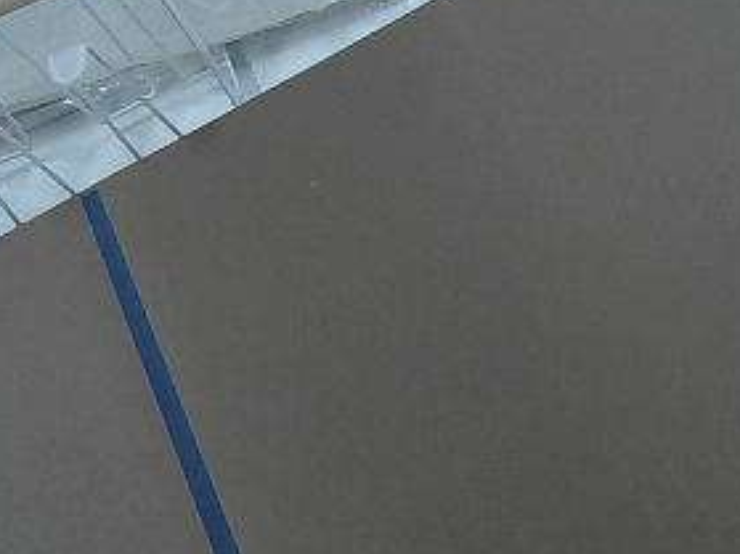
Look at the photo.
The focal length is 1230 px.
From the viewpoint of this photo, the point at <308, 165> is 62.8 cm away.
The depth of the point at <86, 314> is 62.8 cm.
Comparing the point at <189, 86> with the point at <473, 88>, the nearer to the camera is the point at <473, 88>.
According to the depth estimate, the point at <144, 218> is 64.2 cm from the camera.
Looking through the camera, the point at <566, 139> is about 59.4 cm away.
